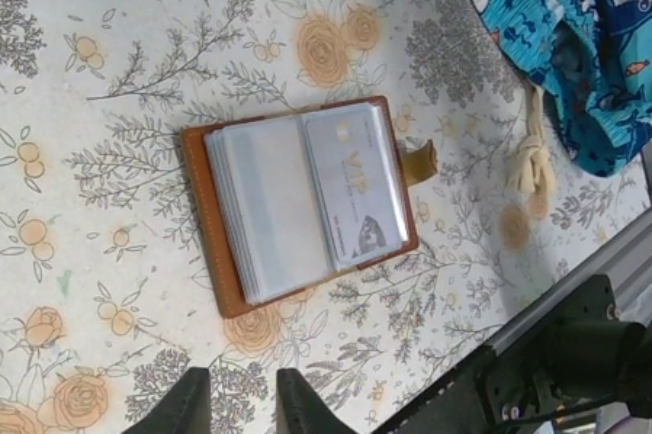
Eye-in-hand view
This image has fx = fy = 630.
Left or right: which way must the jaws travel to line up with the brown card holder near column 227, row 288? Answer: left
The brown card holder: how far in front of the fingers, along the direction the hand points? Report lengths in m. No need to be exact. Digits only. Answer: 0.14
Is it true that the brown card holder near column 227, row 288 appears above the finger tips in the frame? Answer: yes
